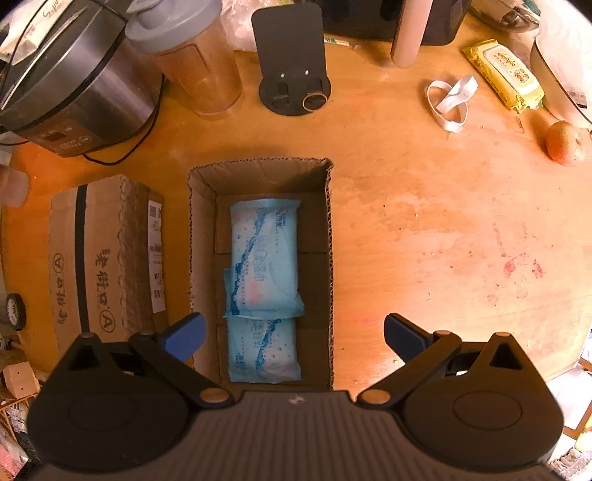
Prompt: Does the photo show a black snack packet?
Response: no

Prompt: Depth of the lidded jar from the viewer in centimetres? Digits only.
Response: 19.7

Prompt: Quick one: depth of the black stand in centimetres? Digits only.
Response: 22.7

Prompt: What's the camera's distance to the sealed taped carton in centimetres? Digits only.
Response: 22.0

